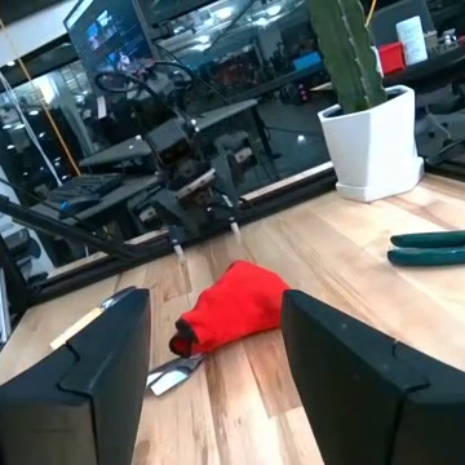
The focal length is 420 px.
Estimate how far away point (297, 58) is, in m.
3.73
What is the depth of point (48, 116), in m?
3.57
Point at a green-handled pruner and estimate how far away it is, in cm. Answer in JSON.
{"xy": [452, 247], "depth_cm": 42.5}
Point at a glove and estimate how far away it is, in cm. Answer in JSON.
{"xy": [237, 310], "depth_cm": 41.6}
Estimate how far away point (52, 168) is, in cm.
367.0
